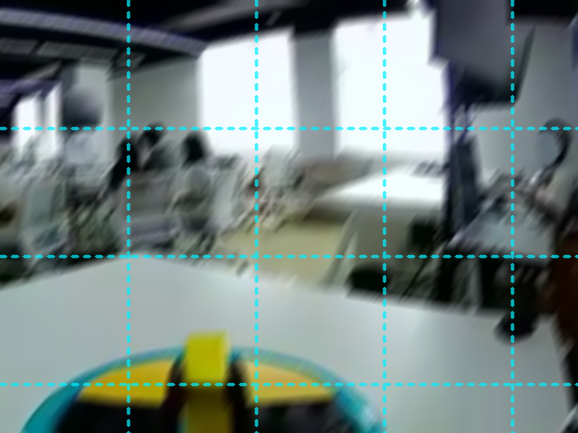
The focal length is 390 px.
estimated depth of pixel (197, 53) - 5.39 meters
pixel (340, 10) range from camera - 4.47 meters
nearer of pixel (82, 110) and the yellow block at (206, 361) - the yellow block at (206, 361)
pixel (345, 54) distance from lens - 4.66 meters
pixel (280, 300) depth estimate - 0.85 meters
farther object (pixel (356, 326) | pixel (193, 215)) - pixel (193, 215)
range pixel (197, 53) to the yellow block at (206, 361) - 5.98 meters
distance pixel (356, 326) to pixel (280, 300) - 0.20 meters
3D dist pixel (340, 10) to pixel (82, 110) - 3.40 meters
